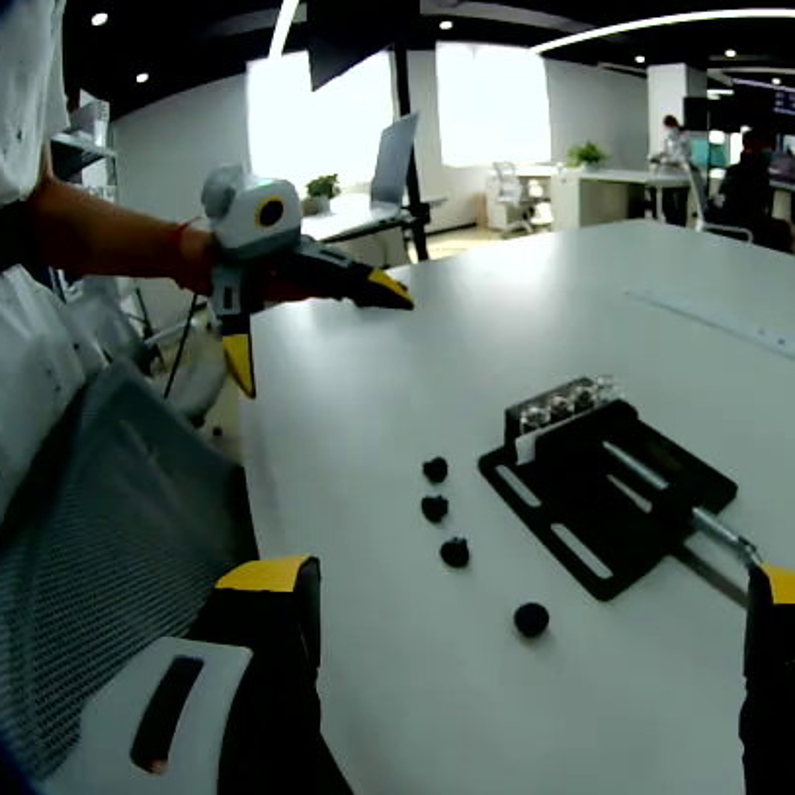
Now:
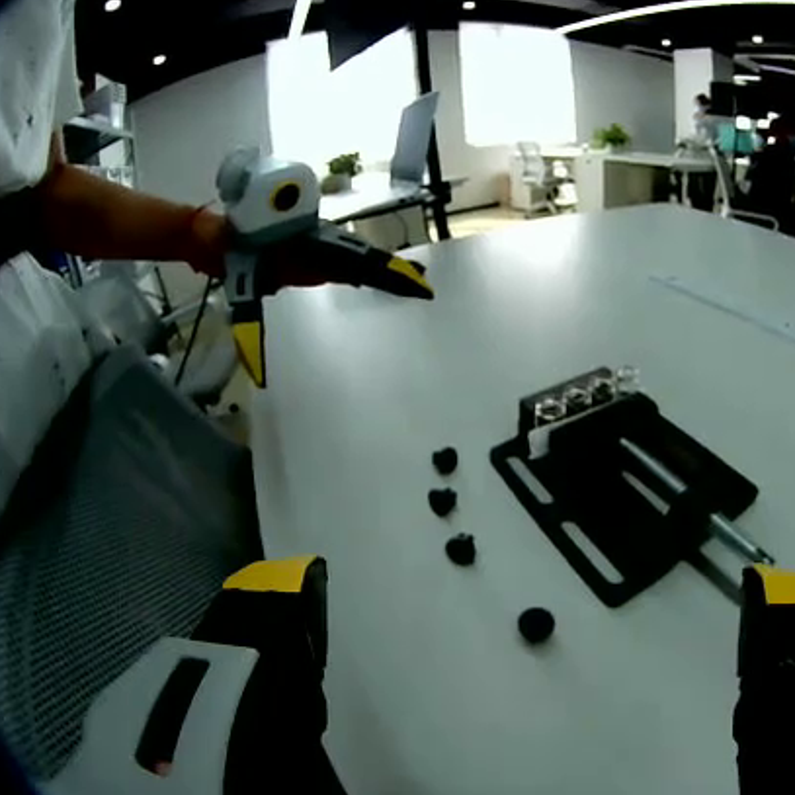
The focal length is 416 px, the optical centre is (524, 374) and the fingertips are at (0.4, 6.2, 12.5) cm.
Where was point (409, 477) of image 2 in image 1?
[401, 486]
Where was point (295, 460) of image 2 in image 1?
[286, 469]
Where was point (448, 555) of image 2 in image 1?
[442, 558]
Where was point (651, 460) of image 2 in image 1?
[633, 461]
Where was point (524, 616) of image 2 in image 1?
[519, 611]
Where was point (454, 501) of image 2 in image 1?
[446, 507]
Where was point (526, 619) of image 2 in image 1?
[522, 614]
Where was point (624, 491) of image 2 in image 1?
[609, 491]
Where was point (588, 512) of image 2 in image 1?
[576, 513]
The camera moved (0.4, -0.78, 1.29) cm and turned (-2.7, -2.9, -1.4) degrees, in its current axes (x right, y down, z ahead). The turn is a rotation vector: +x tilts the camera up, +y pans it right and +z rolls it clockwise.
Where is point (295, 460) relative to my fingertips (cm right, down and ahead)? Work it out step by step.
Same point in image 1: (286, 469)
Lens distortion: too large to triangulate
Depth by eye ≈ 30.8 cm
Right of the camera ≈ -19.3 cm
Down from the camera ≈ 7.2 cm
Offset = (right, down, depth) − fingertips = (-19.3, 7.2, 30.8) − (0.4, 6.2, 12.5) = (-19.7, 1.0, 18.3) cm
Between the fingers? no
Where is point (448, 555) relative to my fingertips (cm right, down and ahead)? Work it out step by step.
Same point in image 1: (442, 558)
Lens distortion: noticeable, but triangulation still works here
With the camera's turn undone = (442, 558) rotated by (2.7, 2.9, 1.4) degrees = (461, 532)
Parallax in y = 532 − 555 = -23 px
Pixels from centre = 532 − 374 = 158 px
Depth = (focal length × move down − pixels from centre × move ahead) / parallax = (416 × (-0.78) − 158 × 1.29) / (-23) = (-324.48 − 203.82) / (-23) = -528.3 / (-23) = 23.0 cm
Right of the camera ≈ -4.6 cm
Down from the camera ≈ 10.9 cm
Offset = (right, down, depth) − fingertips = (-4.6, 10.9, 23.0) − (0.4, 6.2, 12.5) = (-5.0, 4.7, 10.5) cm
Between the fingers? no
